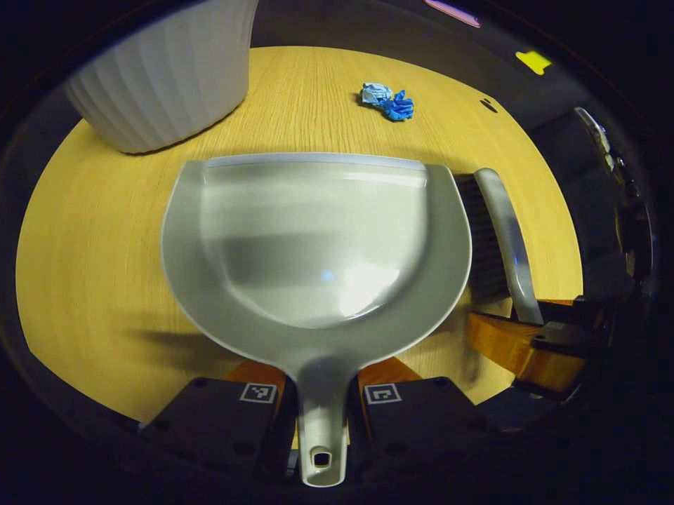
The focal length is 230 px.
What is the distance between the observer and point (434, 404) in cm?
5.8

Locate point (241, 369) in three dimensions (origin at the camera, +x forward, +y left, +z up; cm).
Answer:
(8.9, 4.6, -6.5)

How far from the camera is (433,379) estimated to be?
0.242 ft

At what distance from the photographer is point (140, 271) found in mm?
138

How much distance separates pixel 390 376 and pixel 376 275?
0.077 m

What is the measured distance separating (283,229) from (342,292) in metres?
0.061

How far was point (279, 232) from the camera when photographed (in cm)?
14.4

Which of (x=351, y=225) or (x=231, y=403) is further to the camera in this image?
(x=351, y=225)

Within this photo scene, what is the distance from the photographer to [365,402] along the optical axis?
0.212 ft

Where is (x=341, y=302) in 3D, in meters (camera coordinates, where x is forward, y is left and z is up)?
(0.142, -0.003, -0.037)

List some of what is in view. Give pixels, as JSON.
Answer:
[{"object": "dustpan", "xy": [317, 241]}]

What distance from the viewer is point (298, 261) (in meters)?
0.144

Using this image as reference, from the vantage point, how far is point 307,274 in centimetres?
14.3

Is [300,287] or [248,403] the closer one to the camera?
[248,403]

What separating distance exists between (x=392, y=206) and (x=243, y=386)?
151mm

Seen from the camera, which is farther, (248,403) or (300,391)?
(300,391)

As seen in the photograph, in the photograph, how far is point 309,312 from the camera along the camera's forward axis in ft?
0.451

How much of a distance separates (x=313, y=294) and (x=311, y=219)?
0.184 ft
